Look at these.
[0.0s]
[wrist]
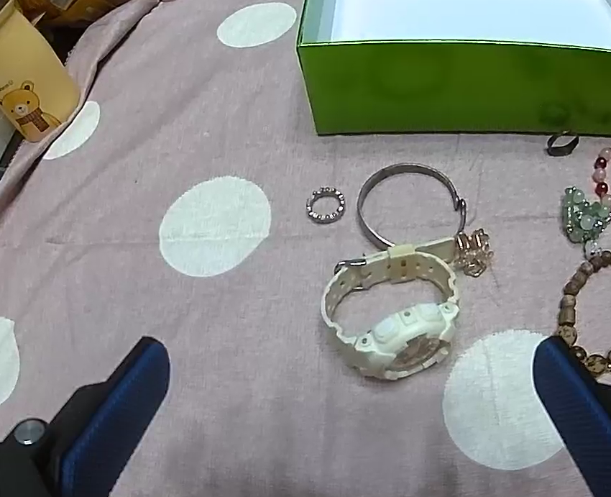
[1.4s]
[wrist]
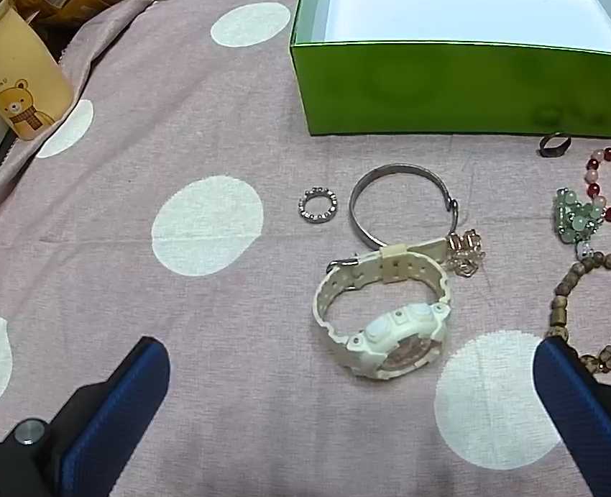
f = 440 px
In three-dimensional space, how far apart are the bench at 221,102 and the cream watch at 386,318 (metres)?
Somewhere around 0.212 metres.
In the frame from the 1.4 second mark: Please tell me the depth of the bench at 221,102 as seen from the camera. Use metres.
About 0.309 metres.
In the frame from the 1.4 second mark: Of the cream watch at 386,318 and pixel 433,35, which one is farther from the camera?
Pixel 433,35 is more distant.
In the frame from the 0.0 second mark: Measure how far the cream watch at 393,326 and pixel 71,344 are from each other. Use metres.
Best guess: 0.192 metres.
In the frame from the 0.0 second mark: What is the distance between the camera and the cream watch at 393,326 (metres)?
About 0.175 metres.
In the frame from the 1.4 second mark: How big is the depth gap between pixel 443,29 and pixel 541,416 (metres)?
0.132 metres more distance.
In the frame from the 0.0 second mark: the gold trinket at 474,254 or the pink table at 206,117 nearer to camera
I'd say the gold trinket.
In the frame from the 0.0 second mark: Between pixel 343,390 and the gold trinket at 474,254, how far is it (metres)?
They're about 0.096 metres apart.
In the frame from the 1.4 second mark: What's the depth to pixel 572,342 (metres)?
About 0.193 metres.
